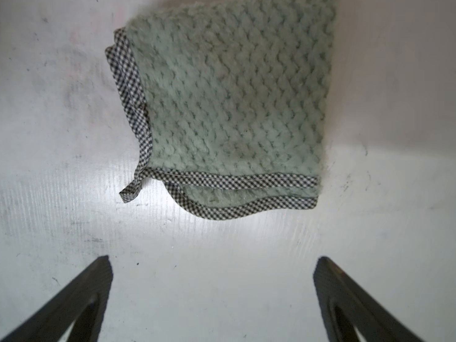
Please state the horizontal and vertical adjustment that aligns the gripper's axis with the cloth at (221,70). I need it in cm. Round it.
Right by 1 centimetre; up by 8 centimetres.
Along the gripper's axis, how far is the cloth at (221,70) ahead of the jaws in cm? Round it.
Approximately 6 centimetres.
